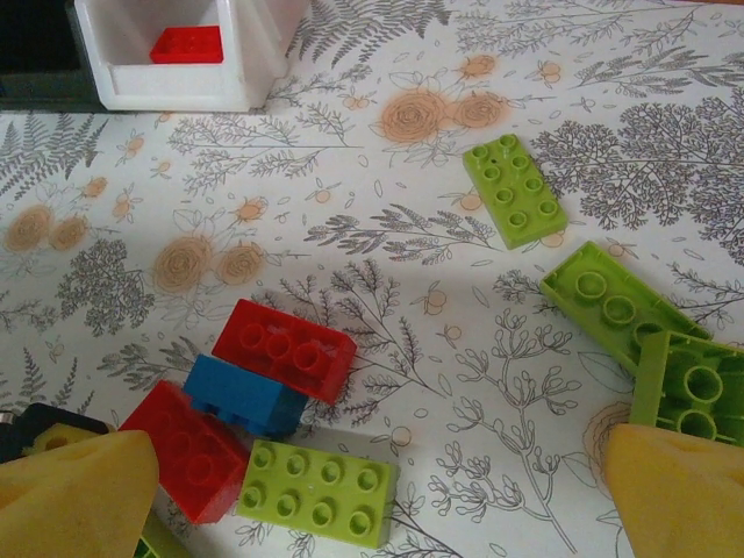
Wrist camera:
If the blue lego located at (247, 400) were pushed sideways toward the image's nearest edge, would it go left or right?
left

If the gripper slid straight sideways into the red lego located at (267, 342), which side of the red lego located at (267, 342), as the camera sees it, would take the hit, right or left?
right

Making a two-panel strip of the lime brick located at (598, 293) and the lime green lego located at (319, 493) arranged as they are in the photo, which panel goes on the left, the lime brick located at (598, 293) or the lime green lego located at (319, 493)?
the lime green lego

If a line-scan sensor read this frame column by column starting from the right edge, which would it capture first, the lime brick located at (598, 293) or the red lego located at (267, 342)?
the lime brick

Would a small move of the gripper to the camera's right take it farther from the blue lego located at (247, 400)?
yes

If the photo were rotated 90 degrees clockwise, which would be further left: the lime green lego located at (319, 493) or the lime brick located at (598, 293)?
the lime green lego

